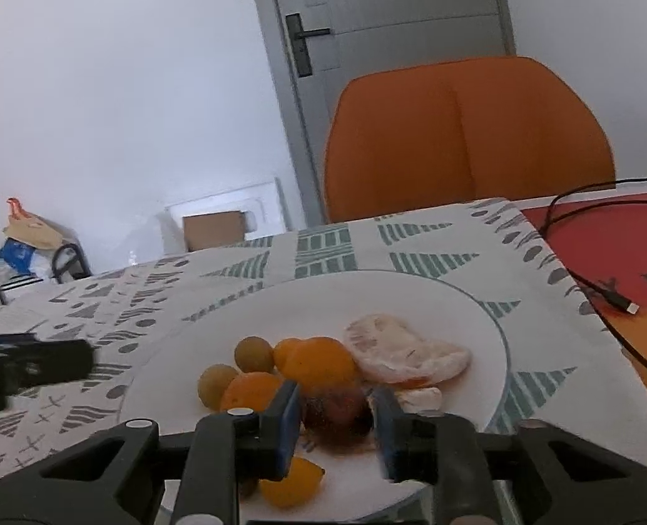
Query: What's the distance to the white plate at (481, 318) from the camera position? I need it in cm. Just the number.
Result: 24.1
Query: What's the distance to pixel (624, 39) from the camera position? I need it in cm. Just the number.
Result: 82.2
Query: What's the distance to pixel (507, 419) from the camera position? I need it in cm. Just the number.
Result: 21.4
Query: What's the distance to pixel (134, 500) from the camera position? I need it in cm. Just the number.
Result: 6.8
